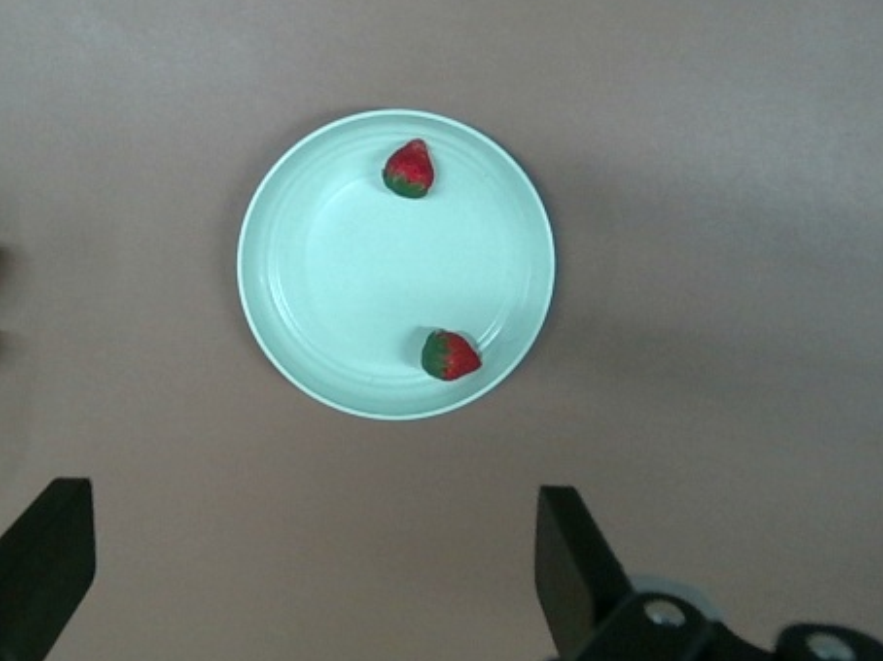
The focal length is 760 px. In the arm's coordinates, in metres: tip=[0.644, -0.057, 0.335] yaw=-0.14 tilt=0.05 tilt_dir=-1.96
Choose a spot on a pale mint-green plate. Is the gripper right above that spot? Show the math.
Pale mint-green plate: pixel (351, 269)
Where the gripper would land: (354, 270)
Gap right in the picture ≈ -0.002 m
Gap up in the picture ≈ 0.002 m
Picture right, in the arm's axes = (cos(yaw), sin(yaw)) = (cos(-0.14), sin(-0.14)) = (0.990, -0.140)
Picture up, in the arm's axes = (-sin(yaw), cos(yaw)) = (0.140, 0.990)
Move = gap right × picture right + gap up × picture up = -0.002 × (0.990, -0.140) + 0.002 × (0.140, 0.990) = (-0.002, 0.002) m
Target = tip + move = (0.644, -0.057) + (-0.002, 0.002) = (0.642, -0.055) m
Length of the move = √((-0.002)² + 0.002²) = 0.003 m
Lined up (within 0.02 m)? 0.003 < 0.02, so yes
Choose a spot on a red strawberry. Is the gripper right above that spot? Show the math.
Red strawberry: pixel (407, 172)
Where the gripper would land: (354, 270)
Gap right in the picture ≈ 0.033 m
Gap up in the picture ≈ 0.065 m
Picture right, in the arm's axes = (cos(yaw), sin(yaw)) = (cos(-0.14), sin(-0.14)) = (0.990, -0.140)
Picture up, in the arm's axes = (-sin(yaw), cos(yaw)) = (0.140, 0.990)
Move = gap right × picture right + gap up × picture up = 0.033 × (0.990, -0.140) + 0.065 × (0.140, 0.990) = (0.042, 0.060) m
Target = tip + move = (0.644, -0.057) + (0.042, 0.060) = (0.686, 0.003) m
Length of the move = √(0.042² + 0.060²) = 0.073 m
Lined up (within 0.02 m)? 0.073 ≥ 0.02, so no
